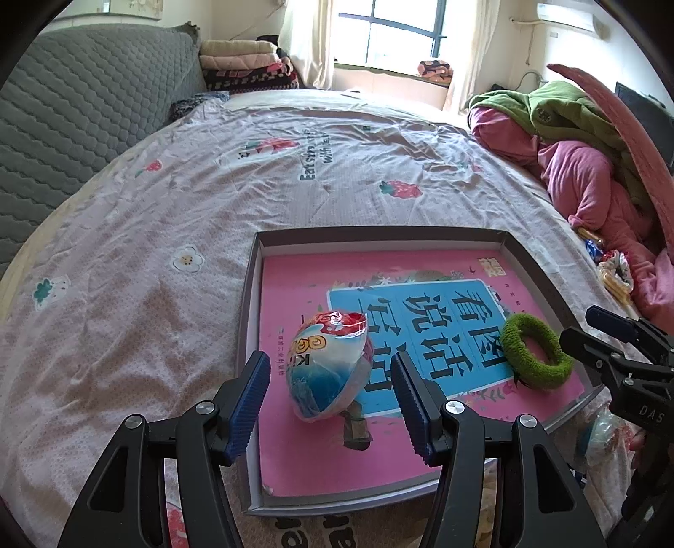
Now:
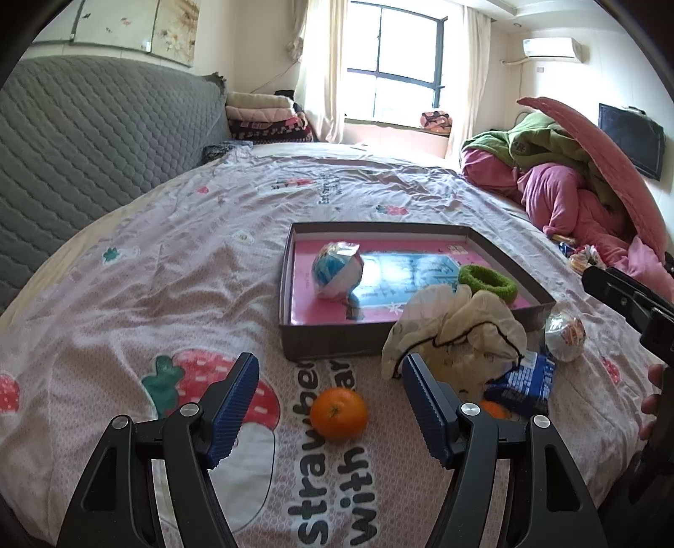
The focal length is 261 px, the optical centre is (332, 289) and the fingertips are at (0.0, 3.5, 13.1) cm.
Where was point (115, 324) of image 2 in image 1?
[53, 434]
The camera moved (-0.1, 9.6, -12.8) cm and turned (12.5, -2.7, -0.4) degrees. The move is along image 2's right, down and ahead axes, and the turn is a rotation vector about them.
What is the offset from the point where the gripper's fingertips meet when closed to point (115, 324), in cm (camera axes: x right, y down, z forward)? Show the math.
Same point in image 1: (53, 434)
Lens distortion: too large to triangulate
Estimated depth ≈ 19.7 cm
Right of the camera ≈ -22.4 cm
Down from the camera ≈ 3.7 cm
Offset = (right, down, depth) - fingertips = (-22.4, 3.7, 19.7) - (0.0, 3.5, 13.1) = (-22.4, 0.2, 6.6) cm
Between the fingers? no
